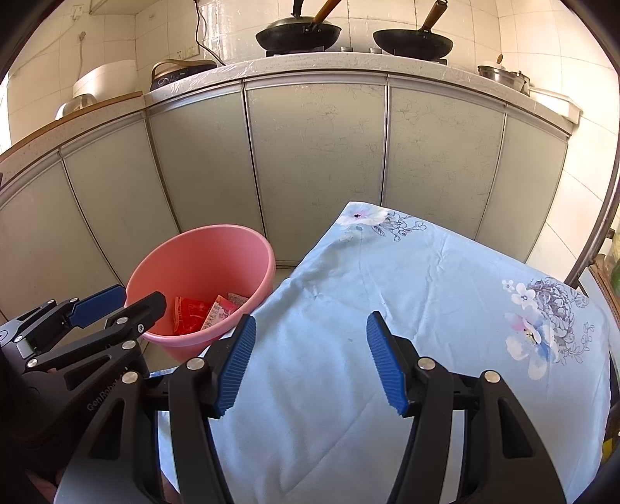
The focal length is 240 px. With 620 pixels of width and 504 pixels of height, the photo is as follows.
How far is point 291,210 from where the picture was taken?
30.80 inches

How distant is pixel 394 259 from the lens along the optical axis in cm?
30.5

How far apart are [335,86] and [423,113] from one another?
0.830ft

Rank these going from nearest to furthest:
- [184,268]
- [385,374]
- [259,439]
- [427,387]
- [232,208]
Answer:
1. [427,387]
2. [385,374]
3. [259,439]
4. [184,268]
5. [232,208]

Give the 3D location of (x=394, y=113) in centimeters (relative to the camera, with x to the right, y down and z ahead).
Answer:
(22.7, -39.2, 53.8)

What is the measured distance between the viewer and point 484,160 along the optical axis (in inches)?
22.19

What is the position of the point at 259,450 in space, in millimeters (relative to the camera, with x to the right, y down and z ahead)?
(-41, 153, 139)

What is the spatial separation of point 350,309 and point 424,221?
198 mm

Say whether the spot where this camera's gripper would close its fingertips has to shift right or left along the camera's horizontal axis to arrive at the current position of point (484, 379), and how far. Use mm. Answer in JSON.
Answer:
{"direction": "right", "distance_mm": 59}

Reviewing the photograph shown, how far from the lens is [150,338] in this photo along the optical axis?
0.203m

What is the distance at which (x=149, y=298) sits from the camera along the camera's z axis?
0.417 ft

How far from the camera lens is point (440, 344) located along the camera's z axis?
20.6cm

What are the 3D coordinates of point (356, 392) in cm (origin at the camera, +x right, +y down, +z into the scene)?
(3.9, 11.7, 17.9)

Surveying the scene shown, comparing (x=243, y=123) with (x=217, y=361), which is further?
(x=243, y=123)

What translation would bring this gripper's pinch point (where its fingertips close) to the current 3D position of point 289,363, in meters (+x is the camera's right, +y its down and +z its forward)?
(-0.022, 0.062, 0.074)

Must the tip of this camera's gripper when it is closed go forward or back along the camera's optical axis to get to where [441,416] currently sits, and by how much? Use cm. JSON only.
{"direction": "back", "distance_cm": 8.0}

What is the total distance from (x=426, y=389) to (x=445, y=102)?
2.353 feet

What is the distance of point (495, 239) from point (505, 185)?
0.237 metres

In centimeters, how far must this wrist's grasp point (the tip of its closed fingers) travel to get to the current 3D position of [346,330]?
11.2

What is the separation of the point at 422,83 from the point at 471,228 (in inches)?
21.09

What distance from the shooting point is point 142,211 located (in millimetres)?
656

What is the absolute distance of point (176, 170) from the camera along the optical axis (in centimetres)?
71.4

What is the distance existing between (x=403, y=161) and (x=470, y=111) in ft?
0.915

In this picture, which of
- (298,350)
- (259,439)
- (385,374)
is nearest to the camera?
(385,374)

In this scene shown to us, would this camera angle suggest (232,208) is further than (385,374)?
Yes

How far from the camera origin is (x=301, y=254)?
903 mm

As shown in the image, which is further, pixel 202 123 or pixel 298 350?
pixel 202 123
